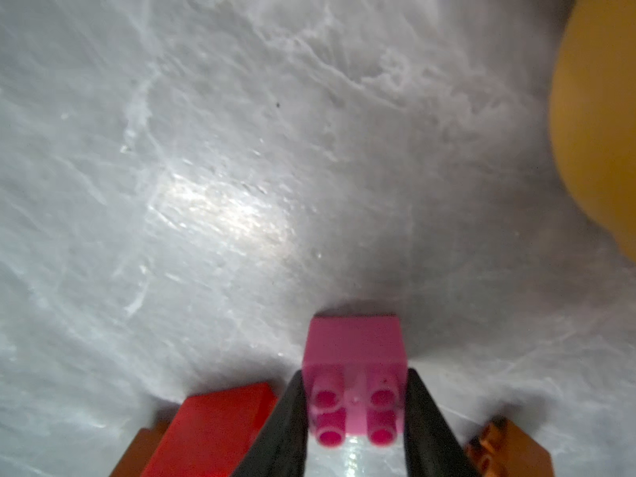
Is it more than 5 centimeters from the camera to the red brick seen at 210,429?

yes

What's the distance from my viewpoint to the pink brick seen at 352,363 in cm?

about 8.1 centimeters

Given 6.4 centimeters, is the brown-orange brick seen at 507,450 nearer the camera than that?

no

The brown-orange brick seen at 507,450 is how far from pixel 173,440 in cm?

about 12.7 centimeters

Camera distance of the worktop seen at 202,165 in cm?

about 8.0 centimeters

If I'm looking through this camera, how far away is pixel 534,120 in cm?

about 6.5 centimeters

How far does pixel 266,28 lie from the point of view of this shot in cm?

about 6.5 centimeters

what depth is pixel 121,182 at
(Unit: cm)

about 8.5 centimeters

